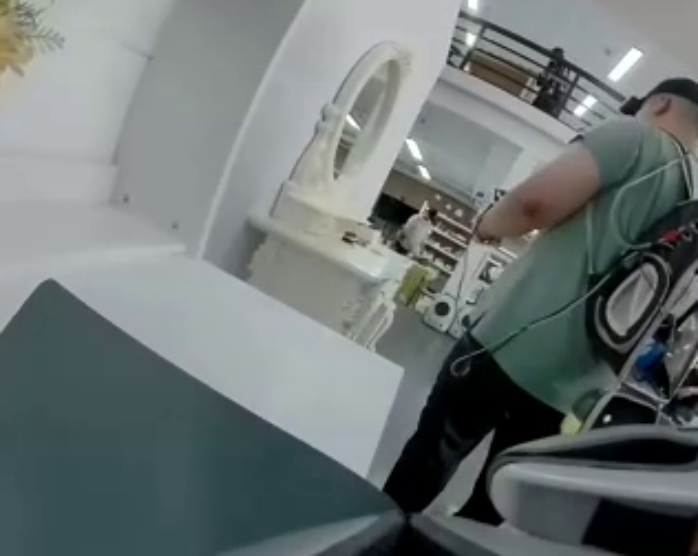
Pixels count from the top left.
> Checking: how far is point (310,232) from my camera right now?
46.4 in.
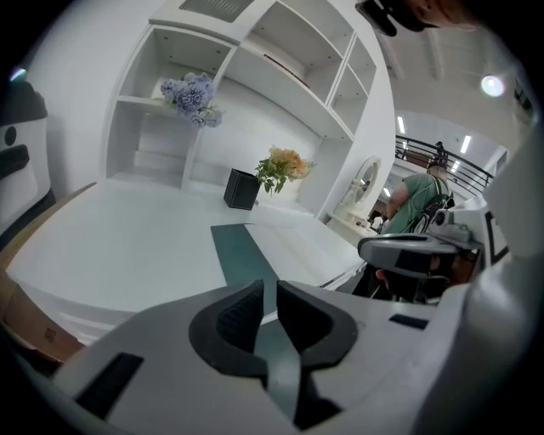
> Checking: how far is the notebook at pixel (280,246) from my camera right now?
12.4 in.
